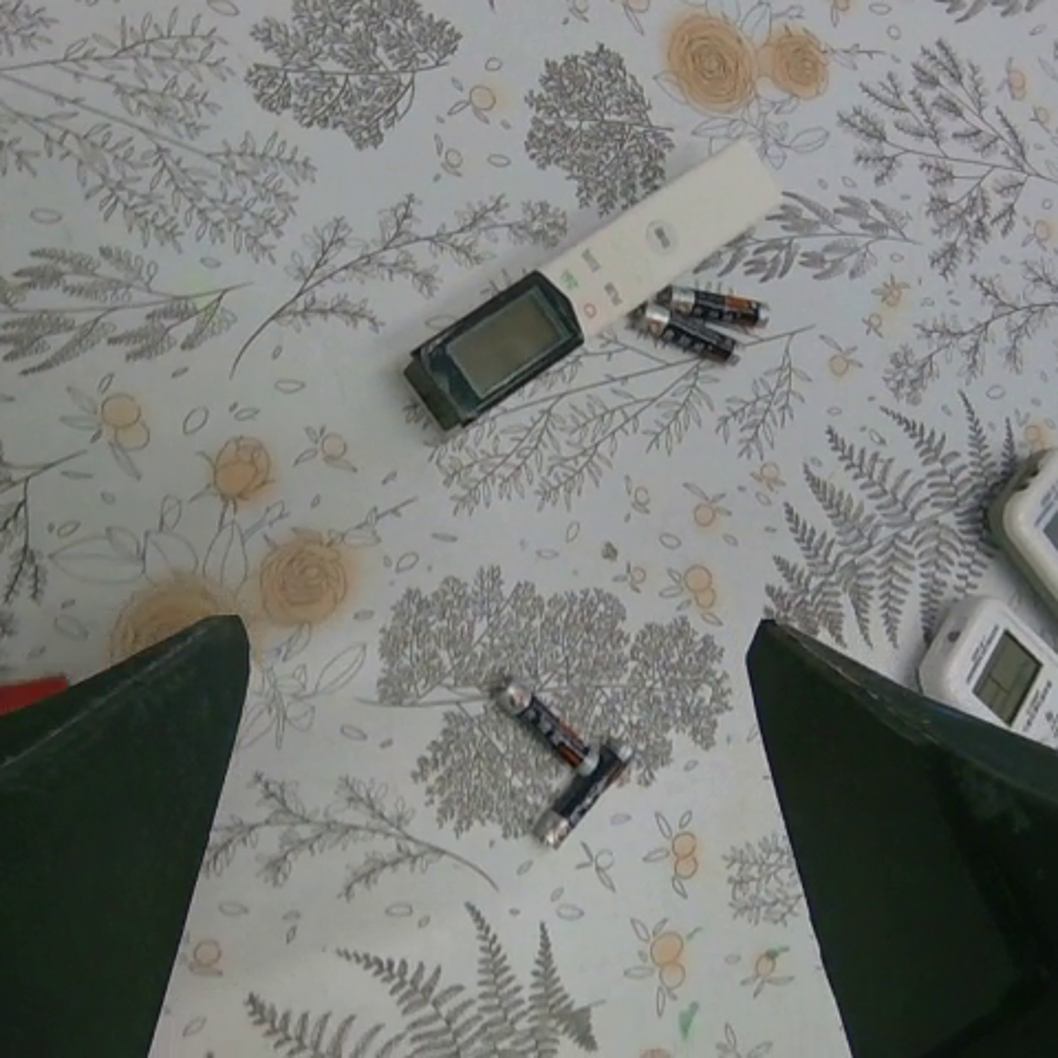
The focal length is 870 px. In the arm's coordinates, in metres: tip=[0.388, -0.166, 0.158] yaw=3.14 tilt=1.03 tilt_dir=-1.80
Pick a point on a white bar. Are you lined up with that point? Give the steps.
White bar: at (591, 276)
Where the gripper would land if lowered straight down: (354, 638)
Gap right in the image ≈ 0.069 m
Gap up in the image ≈ 0.117 m
Image right, in the arm's axes = (cos(yaw), sin(yaw)) = (cos(3.14), sin(3.14)) = (-1.000, 0.002)
Image up, in the arm's axes = (-sin(yaw), cos(yaw)) = (-0.002, -1.000)
Move = gap right · image right + gap up · image up = 0.069 · (-1.000, 0.002) + 0.117 · (-0.002, -1.000) = (-0.069, -0.117) m
Target = tip + move = (0.388, -0.166) + (-0.069, -0.117) = (0.319, -0.283) m
Distance to move = √((-0.069)² + (-0.117)²) = 0.136 m
Lined up (within 0.02 m)? 0.136 ≥ 0.02, so no
